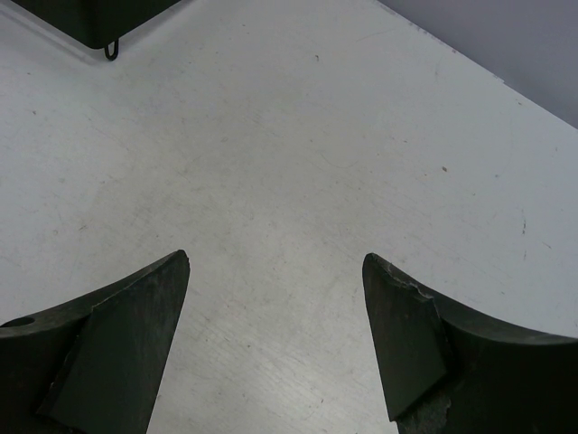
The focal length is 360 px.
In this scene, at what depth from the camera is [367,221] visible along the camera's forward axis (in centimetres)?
35.4

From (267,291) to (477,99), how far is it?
1.320 ft

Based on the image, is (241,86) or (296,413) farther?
(241,86)

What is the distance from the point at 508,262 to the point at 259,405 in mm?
296

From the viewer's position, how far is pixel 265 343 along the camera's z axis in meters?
0.281

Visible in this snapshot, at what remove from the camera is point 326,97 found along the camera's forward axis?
1.357ft

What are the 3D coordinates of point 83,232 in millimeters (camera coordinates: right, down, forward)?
(-166, 8, 283)

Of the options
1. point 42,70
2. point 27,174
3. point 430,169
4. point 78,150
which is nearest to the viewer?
point 27,174

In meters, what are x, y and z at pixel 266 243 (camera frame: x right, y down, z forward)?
(-0.020, 0.019, 0.318)

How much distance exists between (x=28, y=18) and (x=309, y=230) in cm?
35.8

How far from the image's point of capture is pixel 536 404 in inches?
1.98

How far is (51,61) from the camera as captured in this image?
1.129 feet

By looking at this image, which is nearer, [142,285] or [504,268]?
[142,285]

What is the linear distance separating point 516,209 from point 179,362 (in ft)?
1.305

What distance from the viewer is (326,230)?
33.8 centimetres

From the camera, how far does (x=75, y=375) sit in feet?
0.235

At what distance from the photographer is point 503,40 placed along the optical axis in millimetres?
505
